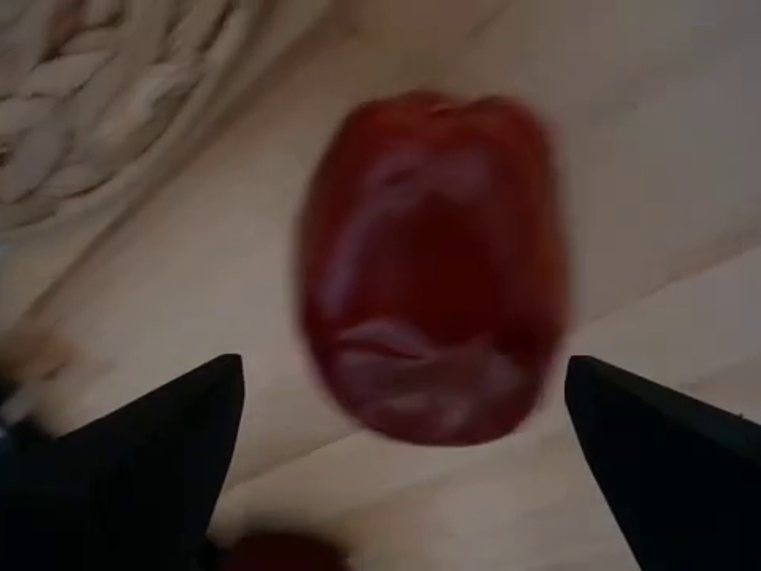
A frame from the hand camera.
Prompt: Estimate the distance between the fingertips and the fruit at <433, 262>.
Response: 1.0in

